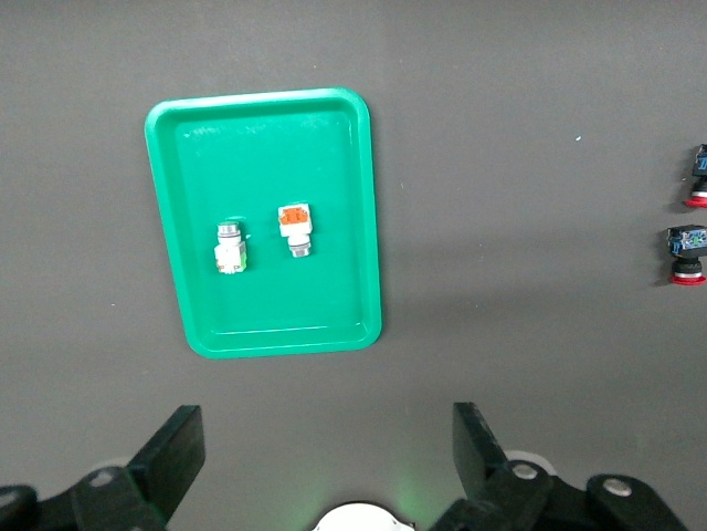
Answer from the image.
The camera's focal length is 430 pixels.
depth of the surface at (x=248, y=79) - 20.0 in
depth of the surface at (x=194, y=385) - 24.6 in
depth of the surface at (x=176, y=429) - 5.2 in
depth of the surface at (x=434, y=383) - 24.7 in
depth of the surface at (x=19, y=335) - 23.6 in
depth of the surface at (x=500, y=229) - 22.2 in
